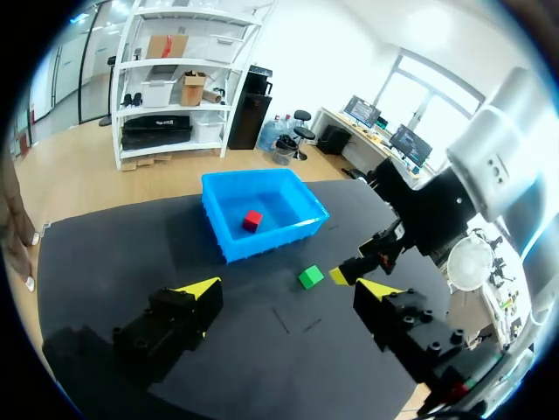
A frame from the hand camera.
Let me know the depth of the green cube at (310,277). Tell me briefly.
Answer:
Approximately 31.1cm.
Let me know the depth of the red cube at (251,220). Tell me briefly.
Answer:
Approximately 34.7cm.
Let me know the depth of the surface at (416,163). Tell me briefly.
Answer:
Approximately 208.4cm.
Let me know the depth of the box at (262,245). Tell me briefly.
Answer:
Approximately 31.5cm.
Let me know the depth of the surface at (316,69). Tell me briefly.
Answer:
Approximately 188.9cm.
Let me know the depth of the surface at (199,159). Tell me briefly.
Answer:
Approximately 160.3cm.
